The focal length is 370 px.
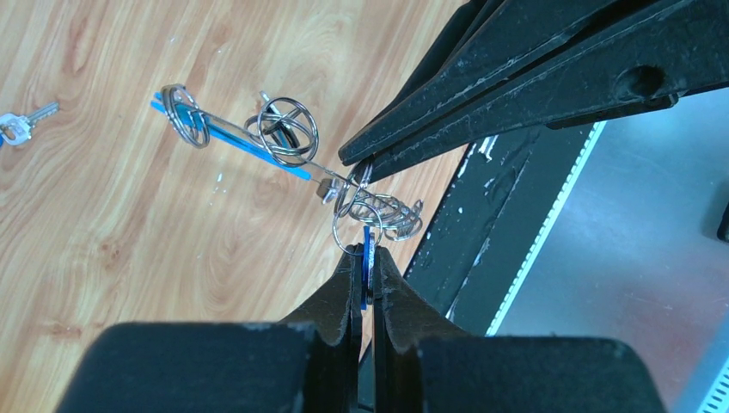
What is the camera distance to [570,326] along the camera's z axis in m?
0.446

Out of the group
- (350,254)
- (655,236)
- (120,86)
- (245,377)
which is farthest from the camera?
(655,236)

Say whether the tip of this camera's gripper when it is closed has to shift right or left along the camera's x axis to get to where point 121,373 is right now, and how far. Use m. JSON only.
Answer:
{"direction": "left", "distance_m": 0.019}

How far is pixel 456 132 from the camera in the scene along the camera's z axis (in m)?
0.104

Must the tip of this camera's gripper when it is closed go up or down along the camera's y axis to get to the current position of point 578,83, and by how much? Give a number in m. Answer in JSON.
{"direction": "up", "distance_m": 0.048}

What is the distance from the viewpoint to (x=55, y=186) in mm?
332

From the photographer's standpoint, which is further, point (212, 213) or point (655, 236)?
point (655, 236)

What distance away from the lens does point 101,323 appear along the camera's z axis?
35.7cm

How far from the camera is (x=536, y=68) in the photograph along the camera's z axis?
0.092 metres

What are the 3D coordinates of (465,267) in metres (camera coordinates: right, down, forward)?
(0.104, 0.063, 0.411)

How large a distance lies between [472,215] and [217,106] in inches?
11.01

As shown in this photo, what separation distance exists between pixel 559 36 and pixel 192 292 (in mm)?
379

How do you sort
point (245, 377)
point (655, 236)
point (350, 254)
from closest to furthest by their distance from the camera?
point (245, 377) < point (350, 254) < point (655, 236)

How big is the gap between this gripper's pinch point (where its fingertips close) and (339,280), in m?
0.047

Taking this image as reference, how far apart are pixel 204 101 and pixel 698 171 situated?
22.07 inches

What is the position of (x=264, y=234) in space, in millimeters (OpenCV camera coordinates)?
(-107, 24, 371)

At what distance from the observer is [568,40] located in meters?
0.088

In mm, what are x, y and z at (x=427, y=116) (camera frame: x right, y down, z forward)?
(16, -26, 103)

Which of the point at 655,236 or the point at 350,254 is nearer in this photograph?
the point at 350,254

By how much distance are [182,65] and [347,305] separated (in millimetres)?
336

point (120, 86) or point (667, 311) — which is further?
point (667, 311)

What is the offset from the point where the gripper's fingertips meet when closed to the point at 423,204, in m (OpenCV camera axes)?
(0.053, -0.023, 0.221)

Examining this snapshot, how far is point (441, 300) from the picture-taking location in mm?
412

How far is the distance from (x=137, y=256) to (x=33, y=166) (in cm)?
11.6

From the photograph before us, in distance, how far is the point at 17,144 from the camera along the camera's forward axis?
0.322m

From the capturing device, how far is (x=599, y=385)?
0.099 feet

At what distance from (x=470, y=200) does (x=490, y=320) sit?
141 millimetres
